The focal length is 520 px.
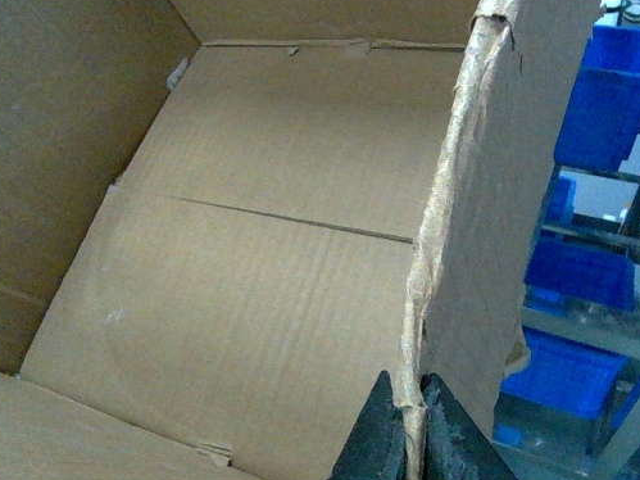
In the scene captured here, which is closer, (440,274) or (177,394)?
(440,274)

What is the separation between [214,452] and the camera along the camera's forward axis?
28.0 cm

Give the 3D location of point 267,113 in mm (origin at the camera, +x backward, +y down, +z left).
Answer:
(-383, -92, 38)

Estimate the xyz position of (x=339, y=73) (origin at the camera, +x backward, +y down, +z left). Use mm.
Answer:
(-378, -120, -14)

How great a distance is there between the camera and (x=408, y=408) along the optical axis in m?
0.08

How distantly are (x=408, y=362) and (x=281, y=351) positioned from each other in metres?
0.21

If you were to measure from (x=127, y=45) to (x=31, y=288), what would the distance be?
0.18 m

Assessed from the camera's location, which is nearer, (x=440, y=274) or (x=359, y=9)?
(x=440, y=274)

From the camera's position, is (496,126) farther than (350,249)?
No

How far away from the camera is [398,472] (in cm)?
7.1

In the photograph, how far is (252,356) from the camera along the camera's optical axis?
299 mm

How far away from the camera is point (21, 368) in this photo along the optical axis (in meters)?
0.35

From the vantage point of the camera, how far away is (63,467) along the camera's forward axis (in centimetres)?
19.0

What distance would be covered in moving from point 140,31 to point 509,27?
0.35 metres

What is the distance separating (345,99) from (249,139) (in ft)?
0.24

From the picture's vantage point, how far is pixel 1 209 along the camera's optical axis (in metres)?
0.33

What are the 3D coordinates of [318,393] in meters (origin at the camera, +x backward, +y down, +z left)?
(-0.275, 0.083, 0.001)

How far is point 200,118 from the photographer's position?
0.40m

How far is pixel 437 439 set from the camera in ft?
0.25

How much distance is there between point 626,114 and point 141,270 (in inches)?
34.53

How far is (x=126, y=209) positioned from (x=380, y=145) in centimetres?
19.0
